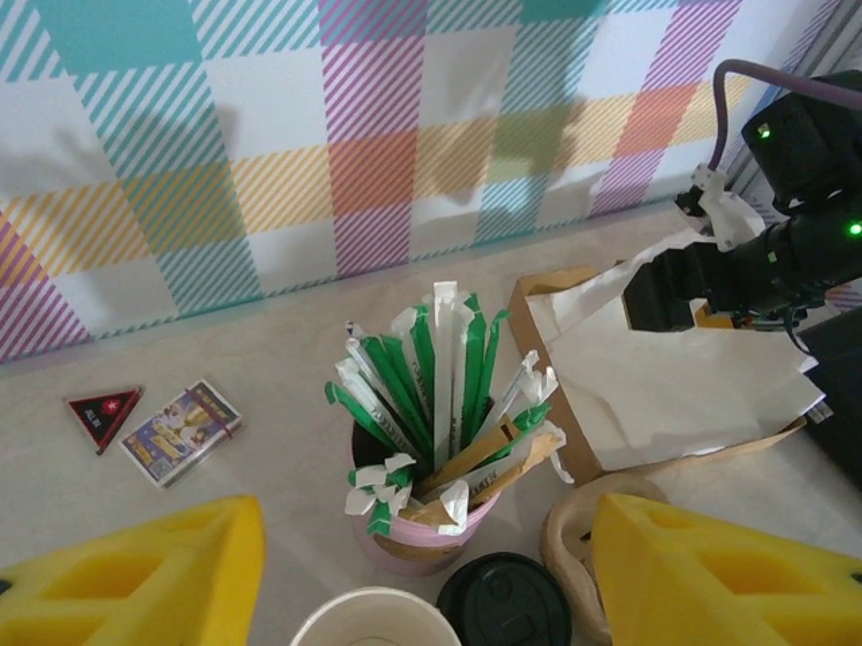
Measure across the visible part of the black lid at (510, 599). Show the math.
Real size ≈ 8.8 cm
Edges: (438, 599), (565, 599)
Size in the image = 565 − 438 = 127 px
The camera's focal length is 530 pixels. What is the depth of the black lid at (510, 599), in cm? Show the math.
Distance from the camera = focal length × real size ÷ size in the image = 530 × 8.8 ÷ 127 = 36.7 cm
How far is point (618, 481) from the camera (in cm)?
40.8
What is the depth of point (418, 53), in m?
0.440
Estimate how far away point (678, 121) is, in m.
0.641
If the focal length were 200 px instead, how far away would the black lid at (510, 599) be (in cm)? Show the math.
Distance from the camera = focal length × real size ÷ size in the image = 200 × 8.8 ÷ 127 = 13.9 cm
